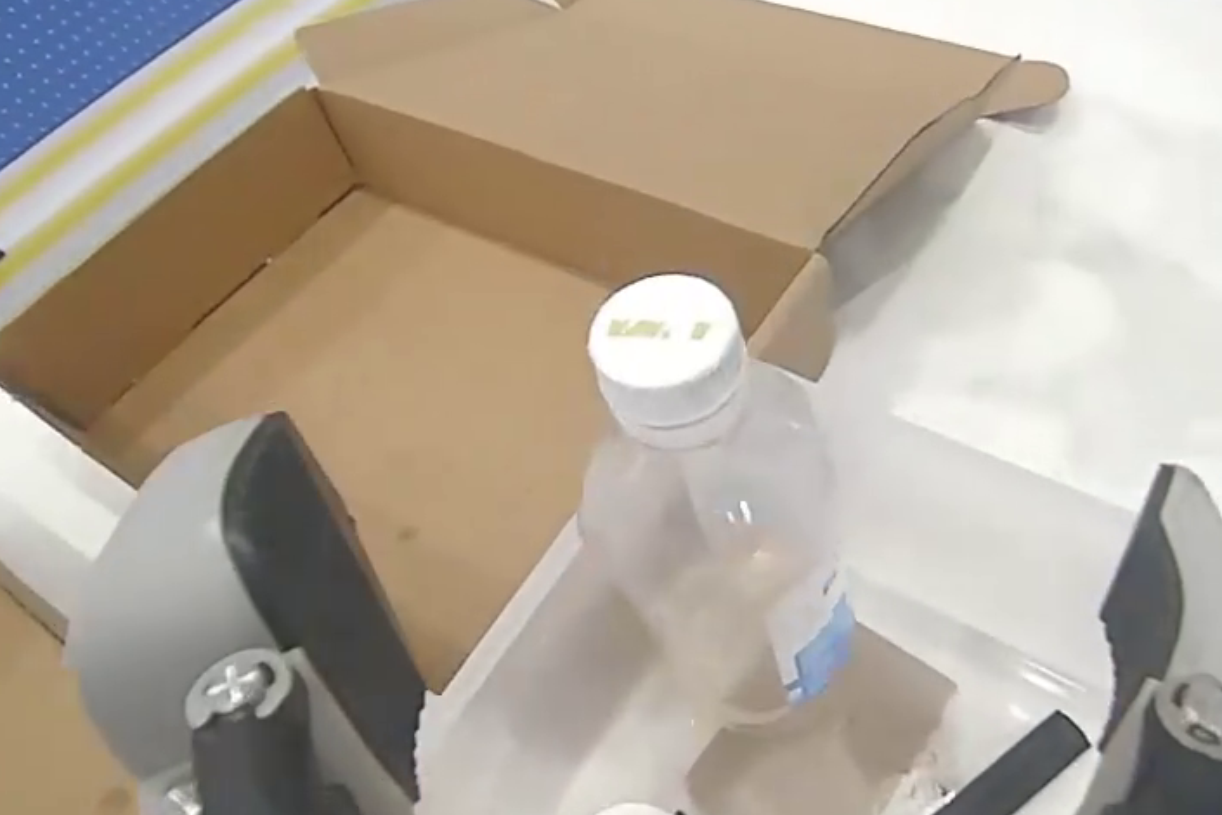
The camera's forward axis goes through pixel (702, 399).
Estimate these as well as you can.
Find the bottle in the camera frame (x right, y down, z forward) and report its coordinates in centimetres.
[-0.3, 1.9, 18.2]
